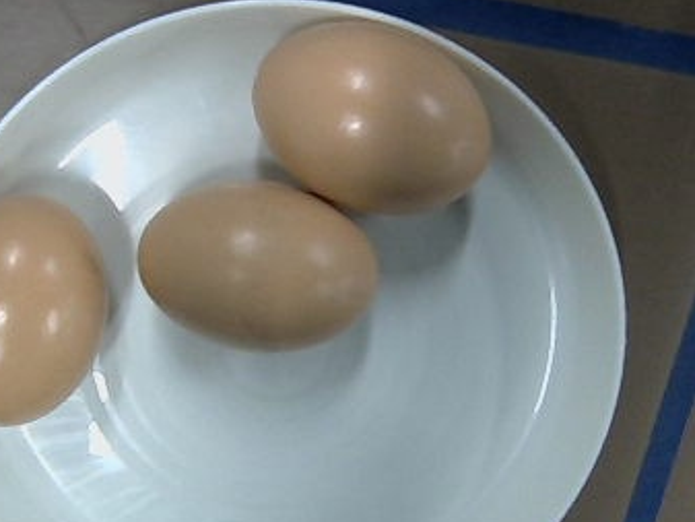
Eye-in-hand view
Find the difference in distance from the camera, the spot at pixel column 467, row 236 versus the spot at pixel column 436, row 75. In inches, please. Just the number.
1.5
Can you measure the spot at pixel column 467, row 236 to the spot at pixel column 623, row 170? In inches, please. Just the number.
2.0
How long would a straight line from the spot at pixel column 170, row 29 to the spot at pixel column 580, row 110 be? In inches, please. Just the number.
4.8
